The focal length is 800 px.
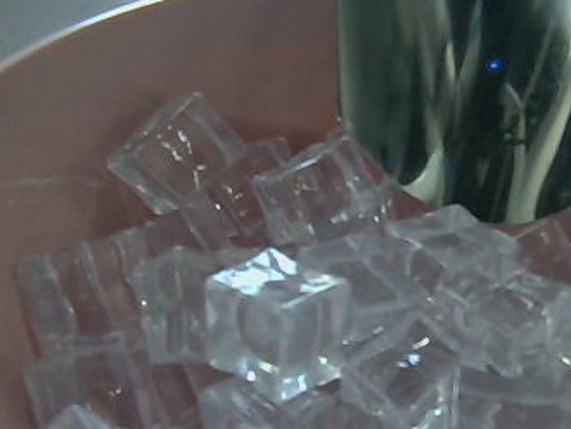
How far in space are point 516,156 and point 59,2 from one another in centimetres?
32.1

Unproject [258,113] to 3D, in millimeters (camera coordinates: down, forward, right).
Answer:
(-31, 251, -8)

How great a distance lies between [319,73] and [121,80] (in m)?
0.058

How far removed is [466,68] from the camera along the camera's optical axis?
0.515ft

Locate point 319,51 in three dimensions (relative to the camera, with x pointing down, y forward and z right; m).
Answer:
(-0.050, 0.251, 0.011)

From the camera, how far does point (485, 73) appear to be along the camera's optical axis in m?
0.157

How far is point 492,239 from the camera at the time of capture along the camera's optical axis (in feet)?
0.586

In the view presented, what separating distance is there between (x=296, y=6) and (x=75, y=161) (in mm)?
79

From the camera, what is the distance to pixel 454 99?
162 millimetres

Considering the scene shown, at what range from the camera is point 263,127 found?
0.252 m

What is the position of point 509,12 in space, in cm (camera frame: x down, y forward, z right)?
(-3.8, 14.9, 4.2)

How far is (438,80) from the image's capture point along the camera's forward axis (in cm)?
16.1

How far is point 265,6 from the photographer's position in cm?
24.6

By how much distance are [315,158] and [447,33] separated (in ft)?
0.260

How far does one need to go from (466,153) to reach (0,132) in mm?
116

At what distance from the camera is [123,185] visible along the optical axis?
9.15 inches

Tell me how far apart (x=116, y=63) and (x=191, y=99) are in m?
0.022

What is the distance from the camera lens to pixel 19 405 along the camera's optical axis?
179 mm
